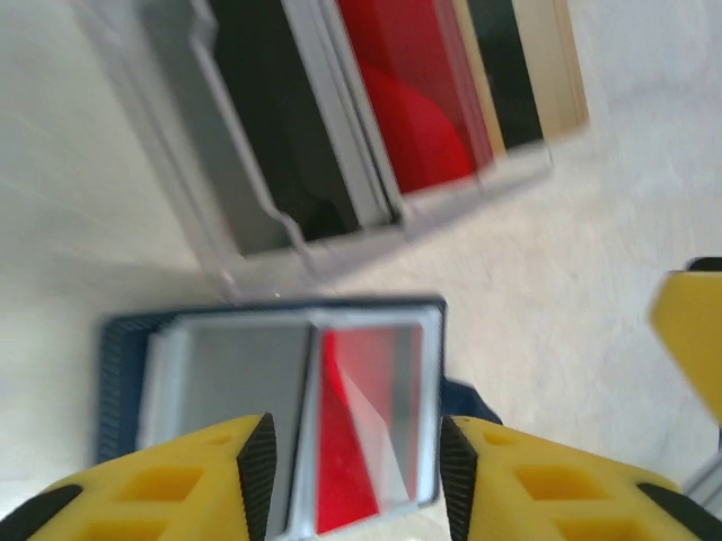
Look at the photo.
> does the spot at (480, 83) sit further than 6.3 centimetres away from the lens
A: Yes
B: No
A
> Camera-to-card holder at (119, 371) range?
A: 15 centimetres
B: 32 centimetres
A
> depth from camera for the spot at (538, 325)
A: 53 centimetres
B: 27 centimetres
B
> Estimate the distance from the camera to the spot at (308, 475).
A: 18 centimetres
B: 9 centimetres
C: 5 centimetres
A
